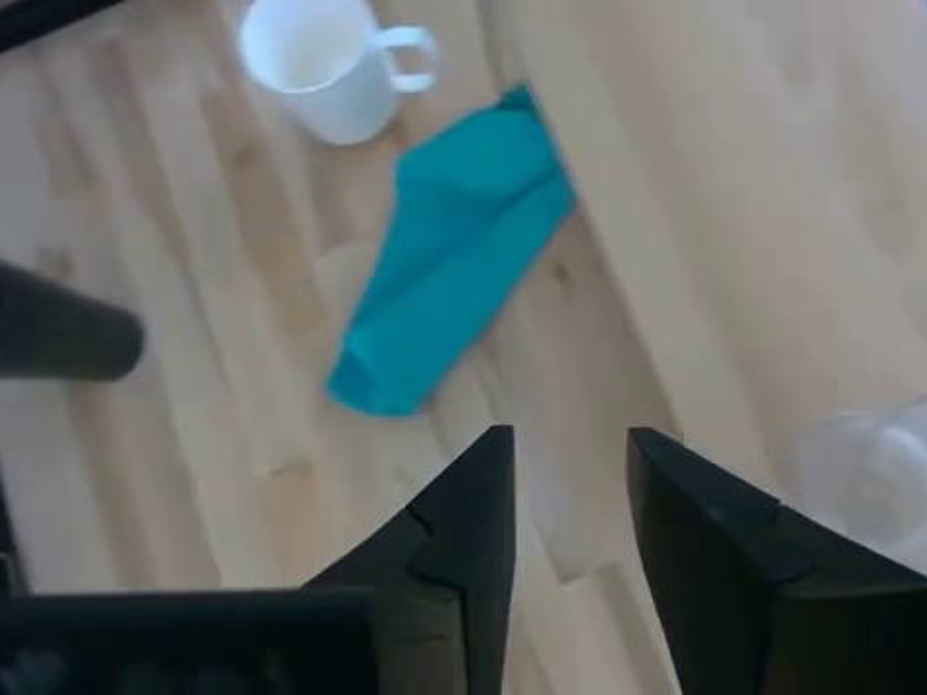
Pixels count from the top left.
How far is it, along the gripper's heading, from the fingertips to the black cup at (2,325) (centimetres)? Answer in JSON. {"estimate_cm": 23.7}
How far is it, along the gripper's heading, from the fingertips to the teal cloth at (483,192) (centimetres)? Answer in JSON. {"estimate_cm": 36.7}
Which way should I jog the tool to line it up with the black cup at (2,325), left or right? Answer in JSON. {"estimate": "left"}
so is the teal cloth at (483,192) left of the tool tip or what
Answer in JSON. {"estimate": true}
